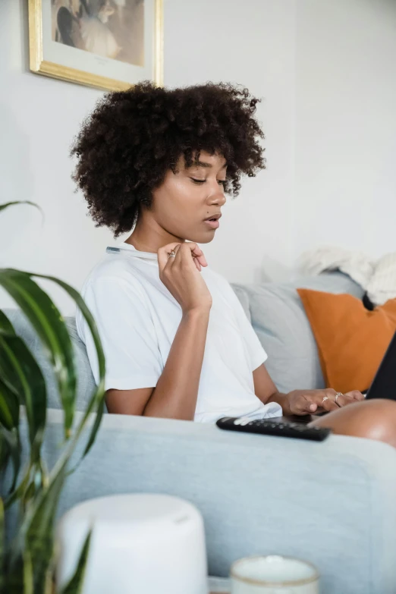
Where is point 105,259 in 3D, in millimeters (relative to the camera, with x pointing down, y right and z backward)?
(-78, -195, -1444)

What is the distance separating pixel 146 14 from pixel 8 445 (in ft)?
5.51

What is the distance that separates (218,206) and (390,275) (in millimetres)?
1113

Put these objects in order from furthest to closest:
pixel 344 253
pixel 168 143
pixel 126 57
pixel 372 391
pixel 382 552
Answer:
pixel 344 253, pixel 126 57, pixel 168 143, pixel 372 391, pixel 382 552

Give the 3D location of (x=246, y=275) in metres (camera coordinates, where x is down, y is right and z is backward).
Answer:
(-0.09, 0.20, -2.78)

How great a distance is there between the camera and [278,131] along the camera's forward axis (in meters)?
2.96

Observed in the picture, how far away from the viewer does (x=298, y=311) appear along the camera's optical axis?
2.17 meters

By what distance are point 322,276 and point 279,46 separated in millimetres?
1108

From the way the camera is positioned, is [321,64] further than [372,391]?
Yes

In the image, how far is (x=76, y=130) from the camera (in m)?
1.95

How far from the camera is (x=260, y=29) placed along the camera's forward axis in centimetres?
282

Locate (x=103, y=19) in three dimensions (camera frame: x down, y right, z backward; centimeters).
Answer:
(-81, -27, -199)

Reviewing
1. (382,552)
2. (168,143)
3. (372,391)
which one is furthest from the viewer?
(168,143)

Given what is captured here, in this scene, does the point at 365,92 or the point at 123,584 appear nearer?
the point at 123,584

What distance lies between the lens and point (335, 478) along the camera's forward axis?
2.72ft

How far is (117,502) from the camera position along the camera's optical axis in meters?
0.80

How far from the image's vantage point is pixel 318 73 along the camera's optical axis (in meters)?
3.04

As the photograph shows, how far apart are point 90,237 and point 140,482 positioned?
1.18m

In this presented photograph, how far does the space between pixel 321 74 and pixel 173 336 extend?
2.06m

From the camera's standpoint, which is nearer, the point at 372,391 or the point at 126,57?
the point at 372,391

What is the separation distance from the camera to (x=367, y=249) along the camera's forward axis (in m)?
3.00

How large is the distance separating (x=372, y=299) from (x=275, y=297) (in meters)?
0.46

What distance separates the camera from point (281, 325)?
2084mm
